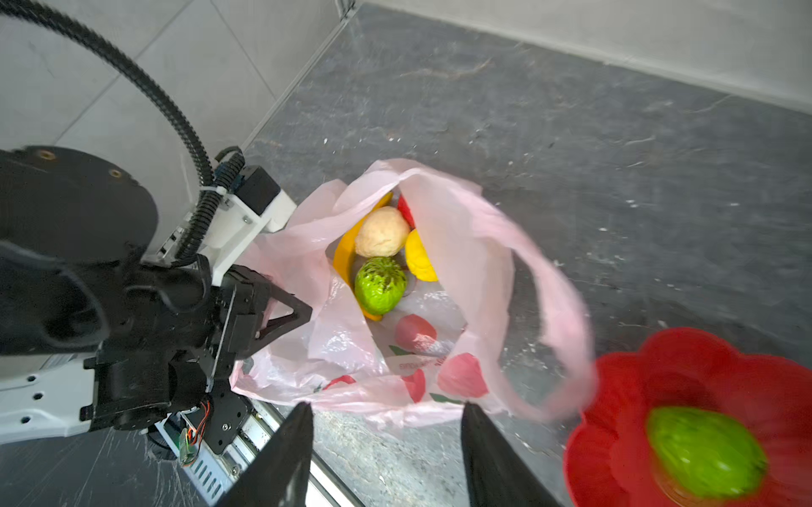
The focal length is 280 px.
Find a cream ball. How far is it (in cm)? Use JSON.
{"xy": [381, 237], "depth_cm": 38.7}
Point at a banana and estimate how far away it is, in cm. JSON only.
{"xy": [343, 254], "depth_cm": 42.3}
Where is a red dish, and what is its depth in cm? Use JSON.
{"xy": [637, 377], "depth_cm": 30.5}
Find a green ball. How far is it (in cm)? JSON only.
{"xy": [379, 285], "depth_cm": 35.5}
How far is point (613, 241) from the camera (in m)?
0.374
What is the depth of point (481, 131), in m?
0.472
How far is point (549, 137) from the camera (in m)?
0.441
